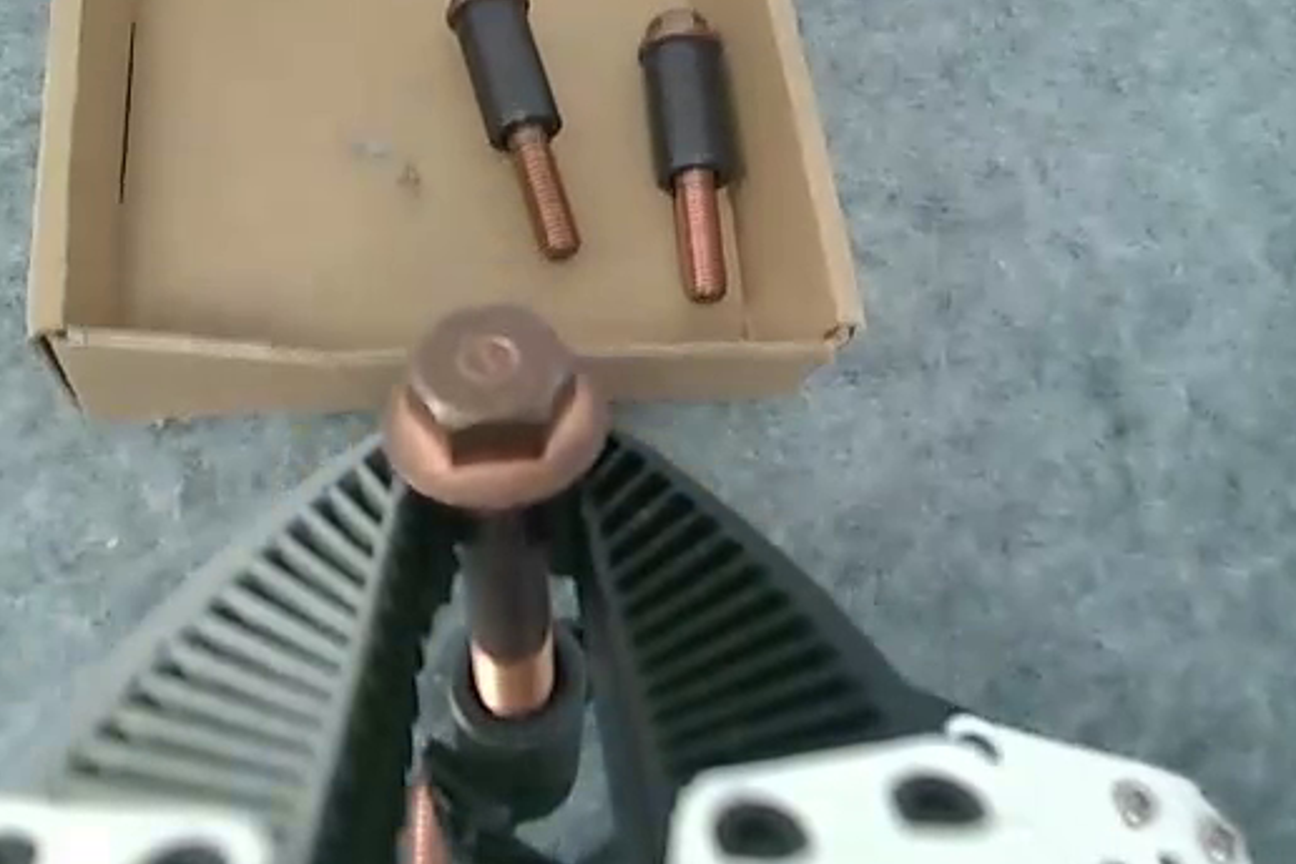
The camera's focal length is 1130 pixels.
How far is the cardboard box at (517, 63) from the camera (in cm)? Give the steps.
Real span ≈ 15.5 cm
Endpoints: (47, 81), (803, 53)
Span in the image = √((803 - 47)² + (81 - 53)²) = 757 px
Distance = focal length · real span / span in the image = 1130 · 15.5 / 757 = 23.1 cm
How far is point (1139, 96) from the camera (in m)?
0.31
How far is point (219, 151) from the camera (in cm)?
25.9
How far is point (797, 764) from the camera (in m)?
0.08
